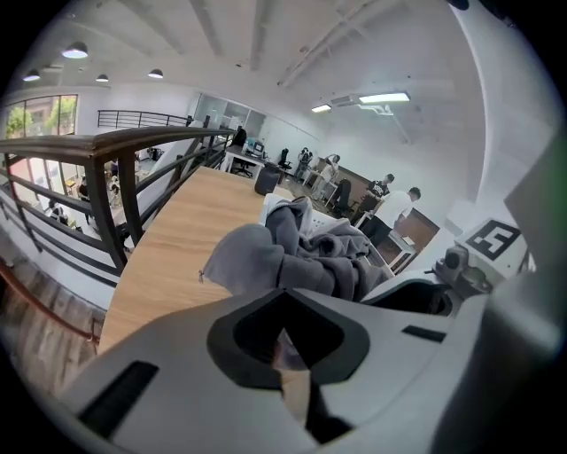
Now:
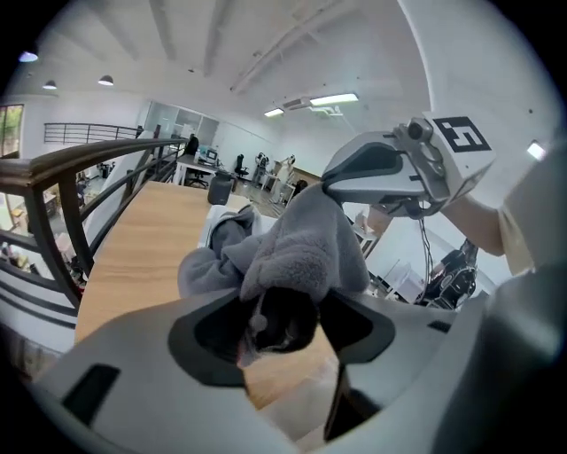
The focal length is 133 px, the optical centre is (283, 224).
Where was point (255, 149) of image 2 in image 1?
[301, 144]
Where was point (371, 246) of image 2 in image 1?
[408, 260]
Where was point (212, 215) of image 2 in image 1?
[267, 202]
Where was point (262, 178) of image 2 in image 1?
[304, 174]
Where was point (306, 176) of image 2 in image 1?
[351, 176]
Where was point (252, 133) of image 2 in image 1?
[299, 128]
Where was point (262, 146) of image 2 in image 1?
[308, 142]
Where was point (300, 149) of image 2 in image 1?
[347, 147]
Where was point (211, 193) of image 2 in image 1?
[258, 183]
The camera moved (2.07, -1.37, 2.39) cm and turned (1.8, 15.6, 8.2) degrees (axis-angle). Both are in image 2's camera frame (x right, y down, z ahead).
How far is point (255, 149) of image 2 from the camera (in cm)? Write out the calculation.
Same point in image 1: (301, 144)
Lens distortion: too large to triangulate
Depth: about 523.4 cm
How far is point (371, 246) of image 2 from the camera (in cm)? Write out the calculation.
Same point in image 1: (408, 260)
Lens distortion: too large to triangulate
Depth: about 260.5 cm
